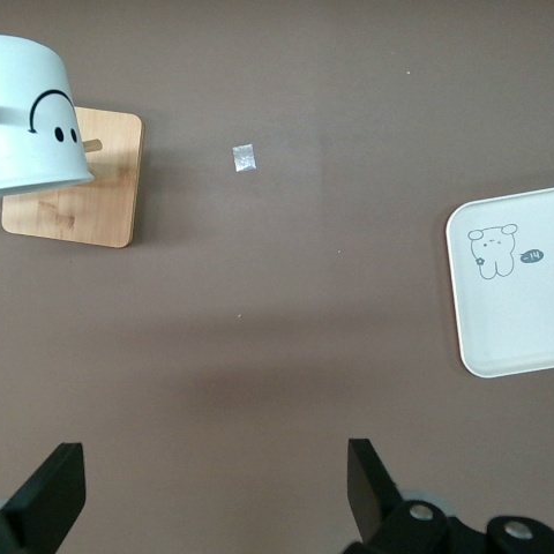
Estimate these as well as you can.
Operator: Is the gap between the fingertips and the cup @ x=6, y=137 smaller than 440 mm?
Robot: yes
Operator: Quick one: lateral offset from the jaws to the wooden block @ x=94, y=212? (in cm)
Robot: 17.7 cm to the left
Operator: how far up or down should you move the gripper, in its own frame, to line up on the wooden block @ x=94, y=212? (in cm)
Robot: 11.3 cm up
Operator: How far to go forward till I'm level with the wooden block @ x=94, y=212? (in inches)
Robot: 15.4 in
